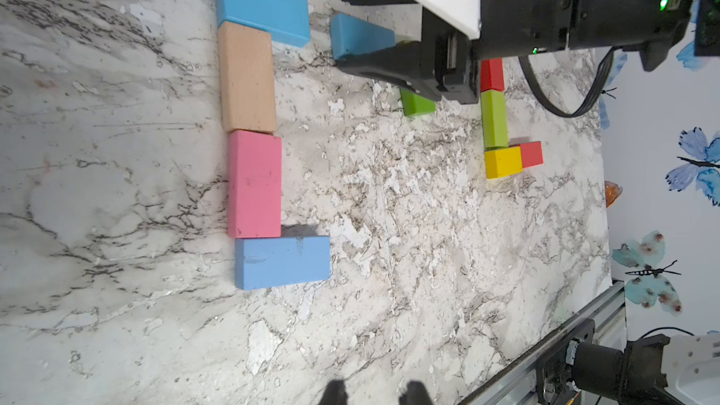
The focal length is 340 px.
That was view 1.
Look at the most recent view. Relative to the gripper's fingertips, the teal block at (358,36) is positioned 0.010m left, 0.075m up and 0.229m forward.
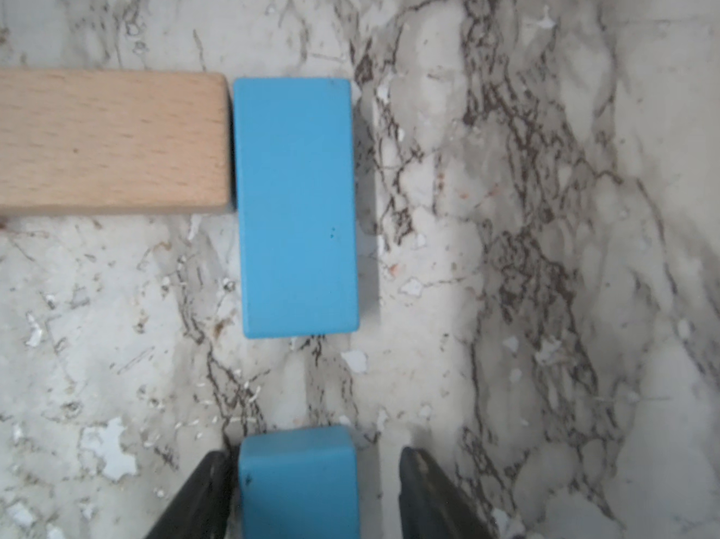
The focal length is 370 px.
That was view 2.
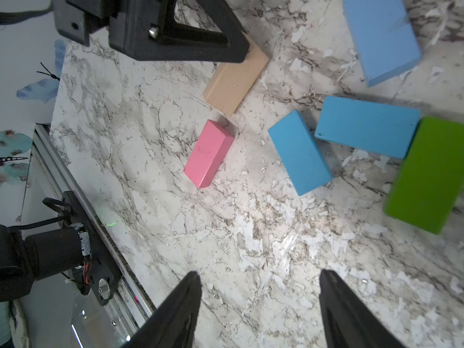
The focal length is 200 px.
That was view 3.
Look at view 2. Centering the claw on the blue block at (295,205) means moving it 0.004m left and 0.061m up.
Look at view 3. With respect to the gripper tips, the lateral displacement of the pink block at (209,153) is 0.047m left.
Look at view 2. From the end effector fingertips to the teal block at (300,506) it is 0.009m.
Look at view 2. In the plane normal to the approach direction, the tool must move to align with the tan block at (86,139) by 0.050m left and 0.075m up.
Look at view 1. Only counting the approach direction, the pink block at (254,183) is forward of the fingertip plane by 0.126m.
